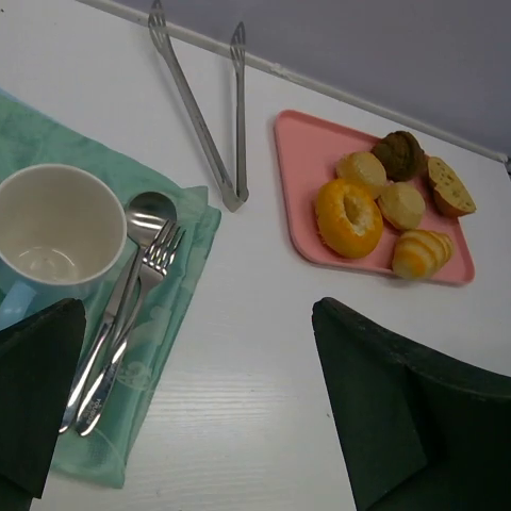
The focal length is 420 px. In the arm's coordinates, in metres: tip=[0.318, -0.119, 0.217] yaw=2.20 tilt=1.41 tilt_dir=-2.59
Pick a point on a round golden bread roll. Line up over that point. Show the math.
Round golden bread roll: pixel (362, 169)
Where the gripper would land: (96, 402)
Offset right in the image ≈ 0.278 m
Offset up in the image ≈ 0.288 m
Image right, in the arm's axes = (cos(yaw), sin(yaw)) = (cos(2.20), sin(2.20)) = (-0.589, 0.808)
Image up, in the arm's axes = (-sin(yaw), cos(yaw)) = (-0.808, -0.589)
Move = offset right * image right + offset up * image up = 0.278 * (-0.589, 0.808) + 0.288 * (-0.808, -0.589) = (-0.396, 0.055) m
New position = tip + move = (0.318, -0.119) + (-0.396, 0.055) = (-0.078, -0.064) m
Distance to move = sqrt((-0.396)^2 + 0.055^2) = 0.400 m
Lined up before the move (within 0.02 m)? 0.400 >= 0.02, so no
